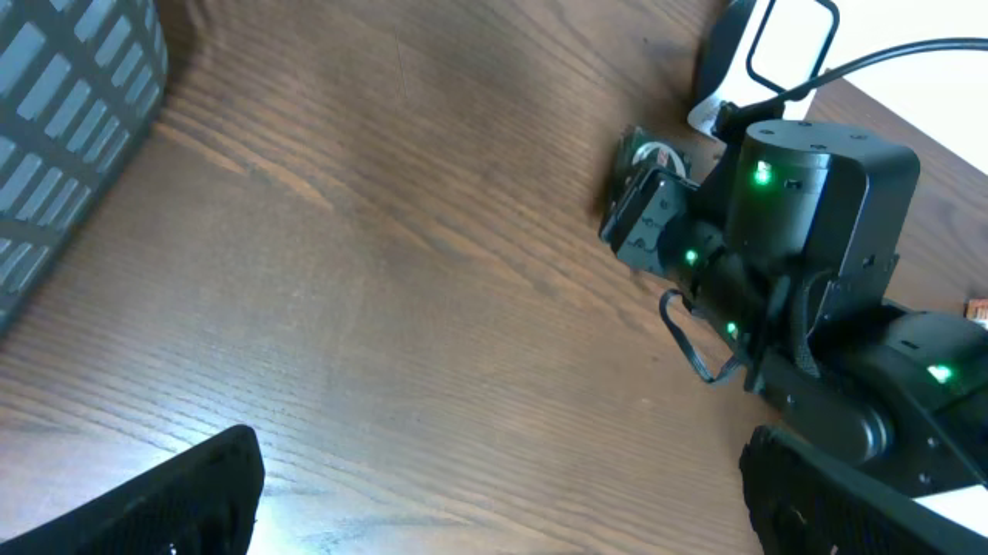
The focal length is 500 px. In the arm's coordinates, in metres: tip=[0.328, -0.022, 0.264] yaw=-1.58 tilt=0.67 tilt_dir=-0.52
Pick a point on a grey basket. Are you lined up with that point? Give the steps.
Grey basket: at (84, 53)
Going straight down, the gripper lands at: (354, 367)
Error right in the image ≈ -0.124 m
Error up in the image ≈ 0.135 m
Image right, in the arm's axes = (cos(yaw), sin(yaw)) = (cos(-1.58), sin(-1.58)) = (-0.009, -1.000)
Image up, in the arm's axes = (-sin(yaw), cos(yaw)) = (1.000, -0.009)
Move = error right * image right + error up * image up = -0.124 * (-0.009, -1.000) + 0.135 * (1.000, -0.009) = (0.136, 0.123) m
New position = tip + move = (0.328, -0.022) + (0.136, 0.123) = (0.464, 0.101) m
Distance to move = sqrt(0.136^2 + 0.123^2) = 0.183 m
Lined up (within 0.02 m)? 0.183 >= 0.02, so no
